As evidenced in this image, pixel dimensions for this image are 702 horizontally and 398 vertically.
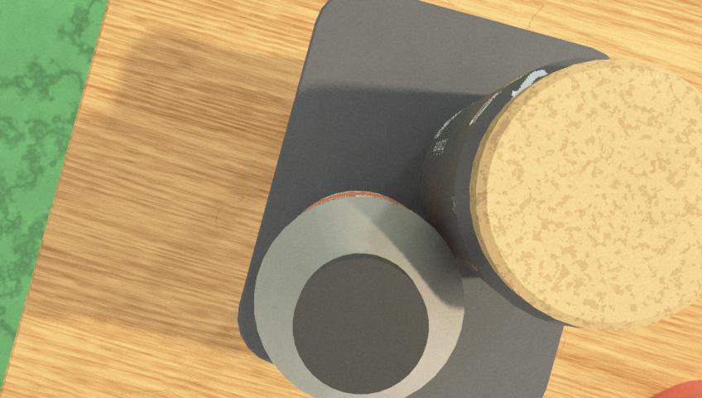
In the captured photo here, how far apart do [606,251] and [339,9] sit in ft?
0.54

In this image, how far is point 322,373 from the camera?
0.688 feet

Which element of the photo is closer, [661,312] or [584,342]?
[661,312]

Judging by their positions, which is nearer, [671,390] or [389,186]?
[389,186]

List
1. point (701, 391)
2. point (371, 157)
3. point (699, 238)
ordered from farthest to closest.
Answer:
point (701, 391) > point (371, 157) > point (699, 238)

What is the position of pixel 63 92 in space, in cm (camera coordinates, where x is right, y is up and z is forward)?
(-39.6, 14.6, 131.3)

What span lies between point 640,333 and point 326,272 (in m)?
0.39

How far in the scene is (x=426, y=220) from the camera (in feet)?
1.09

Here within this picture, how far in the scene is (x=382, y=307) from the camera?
8.24 inches

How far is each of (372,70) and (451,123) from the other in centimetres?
5.2

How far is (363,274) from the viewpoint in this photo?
0.21 metres

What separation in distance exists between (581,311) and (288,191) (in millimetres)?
153

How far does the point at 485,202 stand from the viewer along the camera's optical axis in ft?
0.65

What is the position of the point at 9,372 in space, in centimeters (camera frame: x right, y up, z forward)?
(-19.8, -10.1, 55.4)

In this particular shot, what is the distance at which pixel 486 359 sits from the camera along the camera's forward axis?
333mm

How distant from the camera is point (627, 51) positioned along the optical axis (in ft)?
1.80

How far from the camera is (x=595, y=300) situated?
7.79 inches

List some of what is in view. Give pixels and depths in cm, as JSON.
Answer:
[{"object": "jar", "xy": [576, 192], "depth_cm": 19.7}]
